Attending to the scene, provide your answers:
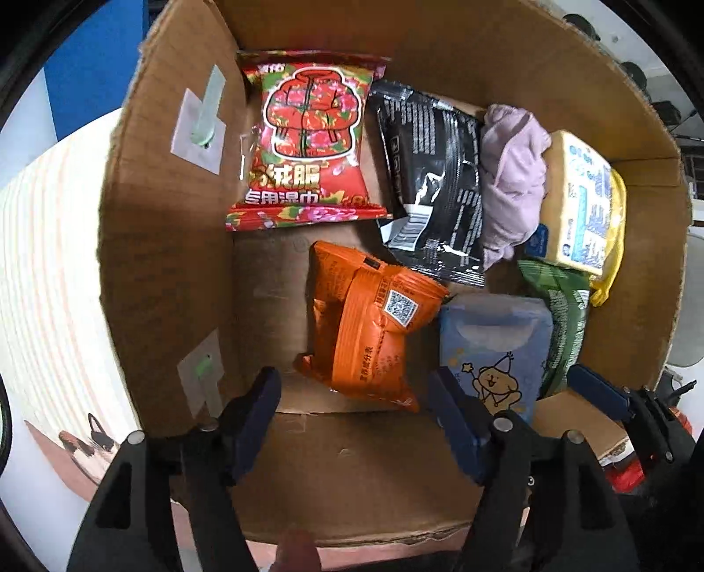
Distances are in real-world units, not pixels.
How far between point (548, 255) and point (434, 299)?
0.267ft

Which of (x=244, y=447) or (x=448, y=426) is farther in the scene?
(x=448, y=426)

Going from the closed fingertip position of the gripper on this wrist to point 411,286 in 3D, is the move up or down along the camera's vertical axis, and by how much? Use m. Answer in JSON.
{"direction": "up", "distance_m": 0.040}

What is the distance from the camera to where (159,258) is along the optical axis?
0.260 feet

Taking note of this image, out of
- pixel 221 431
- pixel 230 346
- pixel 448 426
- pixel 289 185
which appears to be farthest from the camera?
pixel 230 346

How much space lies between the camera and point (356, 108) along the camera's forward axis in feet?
0.368

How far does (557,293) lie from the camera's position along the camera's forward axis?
13.3 cm

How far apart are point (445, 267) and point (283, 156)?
0.103 metres

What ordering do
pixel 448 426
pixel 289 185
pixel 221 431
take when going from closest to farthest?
1. pixel 221 431
2. pixel 448 426
3. pixel 289 185

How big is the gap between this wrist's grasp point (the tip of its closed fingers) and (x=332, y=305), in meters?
0.033

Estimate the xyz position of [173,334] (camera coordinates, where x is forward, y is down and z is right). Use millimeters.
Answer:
(90, 15, -72)

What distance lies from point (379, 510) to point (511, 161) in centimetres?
19.0

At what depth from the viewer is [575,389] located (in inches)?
4.72

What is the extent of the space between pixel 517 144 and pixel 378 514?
0.202 meters

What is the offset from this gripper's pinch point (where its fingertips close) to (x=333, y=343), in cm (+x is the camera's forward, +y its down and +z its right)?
(0.7, -1.1, -1.0)

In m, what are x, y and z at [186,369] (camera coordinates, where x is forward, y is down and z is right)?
(0.099, 0.031, -0.072)

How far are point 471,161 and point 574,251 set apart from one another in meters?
0.084

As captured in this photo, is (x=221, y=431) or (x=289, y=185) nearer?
(x=221, y=431)

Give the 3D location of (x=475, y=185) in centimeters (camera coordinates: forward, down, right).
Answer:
(13.2, -6.2, 6.7)

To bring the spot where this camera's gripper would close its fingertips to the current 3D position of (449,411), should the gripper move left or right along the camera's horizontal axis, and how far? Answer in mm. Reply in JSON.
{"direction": "right", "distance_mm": 35}

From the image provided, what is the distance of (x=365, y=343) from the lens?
12.8cm

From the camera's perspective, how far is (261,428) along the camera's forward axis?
8.3 cm

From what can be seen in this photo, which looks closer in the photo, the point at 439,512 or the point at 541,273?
the point at 439,512

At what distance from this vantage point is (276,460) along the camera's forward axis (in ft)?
0.421

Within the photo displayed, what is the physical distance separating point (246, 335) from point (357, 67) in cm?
17.4

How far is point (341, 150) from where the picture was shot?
0.117 metres

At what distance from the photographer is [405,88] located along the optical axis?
12.3 cm
